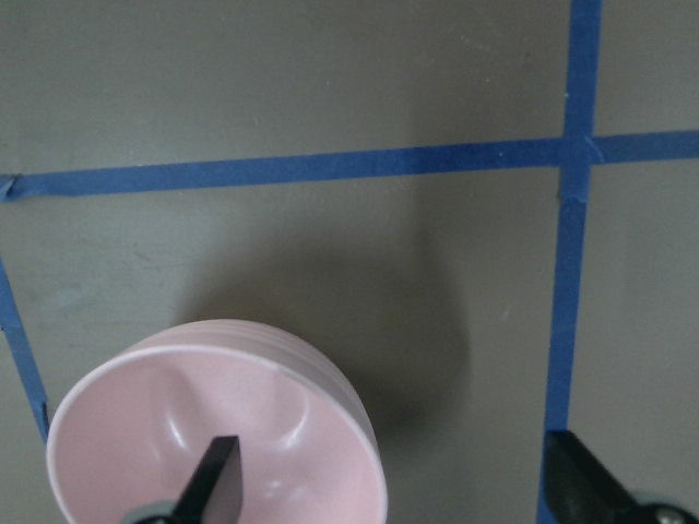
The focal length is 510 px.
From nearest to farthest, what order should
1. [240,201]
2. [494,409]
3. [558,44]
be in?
[558,44] < [240,201] < [494,409]

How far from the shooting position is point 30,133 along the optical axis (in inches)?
7.35

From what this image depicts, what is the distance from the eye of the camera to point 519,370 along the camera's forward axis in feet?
0.68

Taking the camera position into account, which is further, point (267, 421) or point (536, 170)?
point (267, 421)

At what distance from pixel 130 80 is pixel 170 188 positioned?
0.129 feet

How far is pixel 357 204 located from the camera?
0.612 ft

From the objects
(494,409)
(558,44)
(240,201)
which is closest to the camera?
(558,44)

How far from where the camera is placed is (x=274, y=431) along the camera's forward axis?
0.728 feet

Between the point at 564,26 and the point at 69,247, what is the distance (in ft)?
0.65

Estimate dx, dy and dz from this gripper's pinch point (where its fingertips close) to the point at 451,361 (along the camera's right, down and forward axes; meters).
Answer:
(0.029, -0.018, 0.047)

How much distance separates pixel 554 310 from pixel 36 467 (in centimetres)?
25.5

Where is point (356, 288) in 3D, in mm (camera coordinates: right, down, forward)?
(2, 10, 199)

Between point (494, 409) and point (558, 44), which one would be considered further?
point (494, 409)

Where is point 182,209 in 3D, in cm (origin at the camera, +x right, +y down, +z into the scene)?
(-6.4, -2.1, 19.3)

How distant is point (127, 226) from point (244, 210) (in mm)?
48

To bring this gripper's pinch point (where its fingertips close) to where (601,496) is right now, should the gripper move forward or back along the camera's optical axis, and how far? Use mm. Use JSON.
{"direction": "back", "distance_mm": 48}

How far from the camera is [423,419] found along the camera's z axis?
8.65 inches

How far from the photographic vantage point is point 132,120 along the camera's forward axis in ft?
0.60

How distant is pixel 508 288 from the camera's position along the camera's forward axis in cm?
19.4

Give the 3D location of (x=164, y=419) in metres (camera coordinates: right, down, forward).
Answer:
(-0.079, 0.066, 0.215)

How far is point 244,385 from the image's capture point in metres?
0.21

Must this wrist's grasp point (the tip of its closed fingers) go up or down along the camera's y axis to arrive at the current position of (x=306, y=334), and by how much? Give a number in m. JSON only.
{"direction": "up", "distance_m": 0.029}

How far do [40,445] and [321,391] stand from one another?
17.4 centimetres

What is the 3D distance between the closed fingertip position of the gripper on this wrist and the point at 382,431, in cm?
6.6

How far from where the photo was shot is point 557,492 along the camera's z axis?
13.7 centimetres

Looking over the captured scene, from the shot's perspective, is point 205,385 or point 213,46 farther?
point 205,385

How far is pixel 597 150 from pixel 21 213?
0.22m
